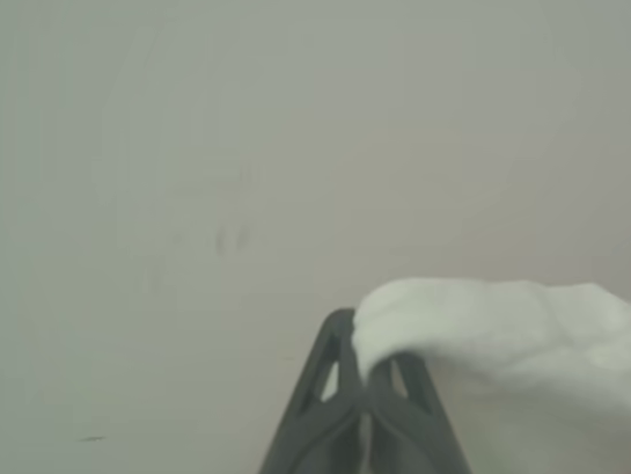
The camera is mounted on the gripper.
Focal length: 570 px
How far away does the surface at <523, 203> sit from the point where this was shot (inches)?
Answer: 12.8 inches
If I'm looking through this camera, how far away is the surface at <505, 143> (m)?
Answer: 0.318 metres
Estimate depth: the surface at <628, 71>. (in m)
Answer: 0.313 metres
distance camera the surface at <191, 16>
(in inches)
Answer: 11.9 inches
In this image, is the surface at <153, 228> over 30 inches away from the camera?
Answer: nope
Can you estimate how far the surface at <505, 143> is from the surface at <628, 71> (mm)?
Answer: 83 millimetres
